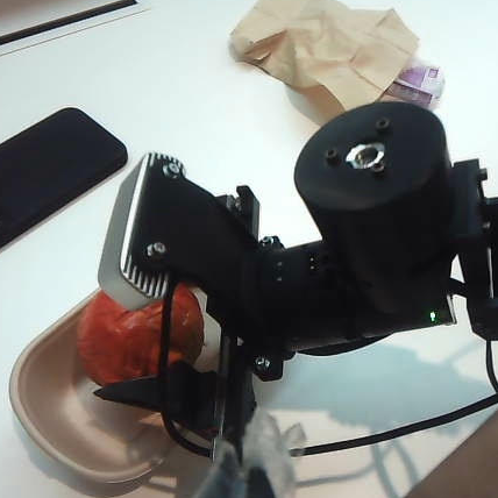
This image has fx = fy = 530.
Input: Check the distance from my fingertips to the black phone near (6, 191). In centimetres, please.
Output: 41.8 cm
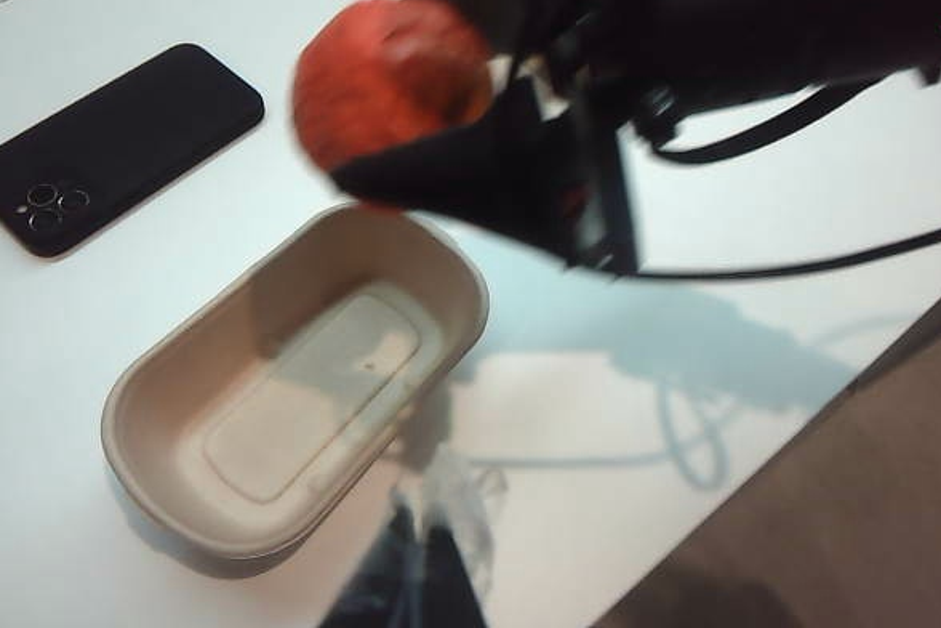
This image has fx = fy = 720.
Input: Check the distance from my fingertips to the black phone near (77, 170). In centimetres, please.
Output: 41.7 cm
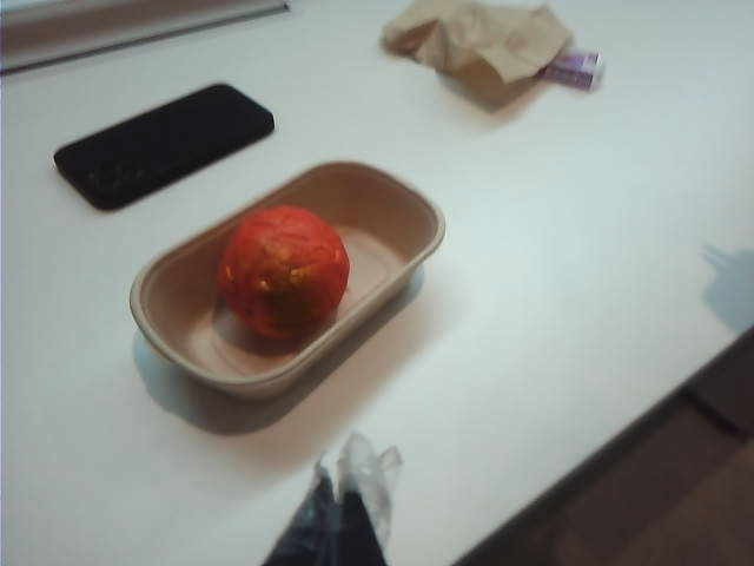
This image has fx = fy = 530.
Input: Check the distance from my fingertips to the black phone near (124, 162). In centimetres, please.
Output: 39.7 cm
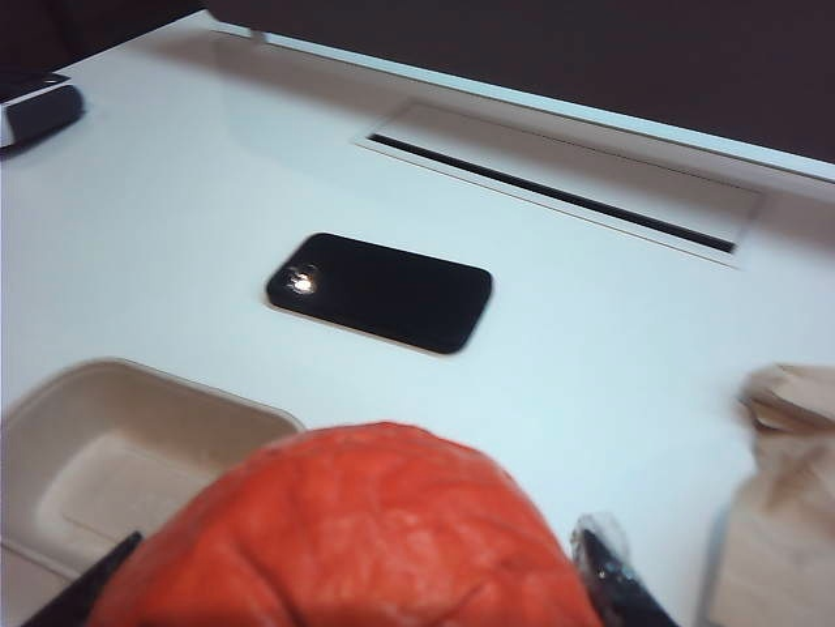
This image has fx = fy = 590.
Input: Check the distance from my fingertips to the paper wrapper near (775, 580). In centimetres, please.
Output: 23.5 cm
